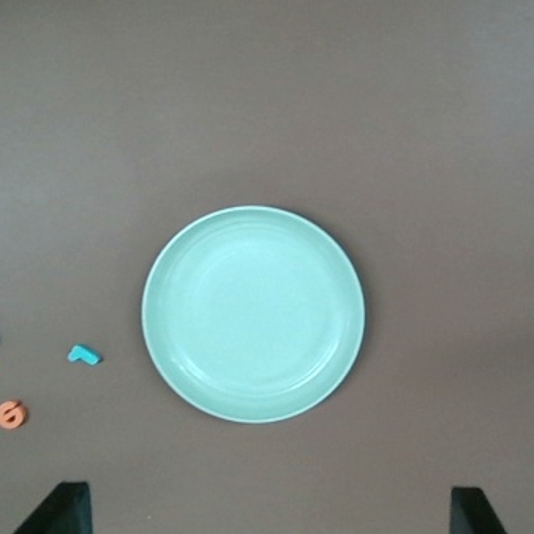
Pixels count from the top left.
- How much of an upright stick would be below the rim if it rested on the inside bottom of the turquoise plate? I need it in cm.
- 1.9 centimeters.
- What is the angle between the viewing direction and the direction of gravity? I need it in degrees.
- 8 degrees.
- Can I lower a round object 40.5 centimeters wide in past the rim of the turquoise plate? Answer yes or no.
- No.
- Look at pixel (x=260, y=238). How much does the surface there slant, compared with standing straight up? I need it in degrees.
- 82 degrees.
